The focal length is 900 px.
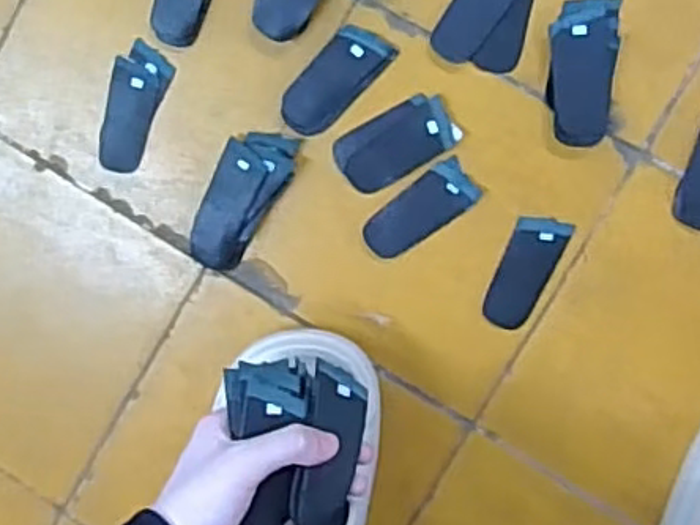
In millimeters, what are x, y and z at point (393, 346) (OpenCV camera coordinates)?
(26, 50, 591)

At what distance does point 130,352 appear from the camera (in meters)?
0.609

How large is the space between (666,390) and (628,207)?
116 millimetres

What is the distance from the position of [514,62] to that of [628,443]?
24.7cm

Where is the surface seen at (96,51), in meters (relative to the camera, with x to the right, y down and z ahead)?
(-0.169, -0.141, 0.573)

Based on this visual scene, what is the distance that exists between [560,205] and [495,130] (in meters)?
0.061

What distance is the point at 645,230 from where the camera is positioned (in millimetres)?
568

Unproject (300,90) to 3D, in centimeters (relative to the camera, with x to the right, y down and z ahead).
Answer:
(-3.2, -11.2, 56.9)

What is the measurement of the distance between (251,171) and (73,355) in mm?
180

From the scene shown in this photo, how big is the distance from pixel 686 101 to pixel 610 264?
4.28 inches

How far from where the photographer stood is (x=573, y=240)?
1.875 ft

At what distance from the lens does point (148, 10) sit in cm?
56.5

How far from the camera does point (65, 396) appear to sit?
0.619 meters

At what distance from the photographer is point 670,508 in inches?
22.98

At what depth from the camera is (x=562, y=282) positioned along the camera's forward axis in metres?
0.577

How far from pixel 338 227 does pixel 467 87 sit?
12.1 centimetres

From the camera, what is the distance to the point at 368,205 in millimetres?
577

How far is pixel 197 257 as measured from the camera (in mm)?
586
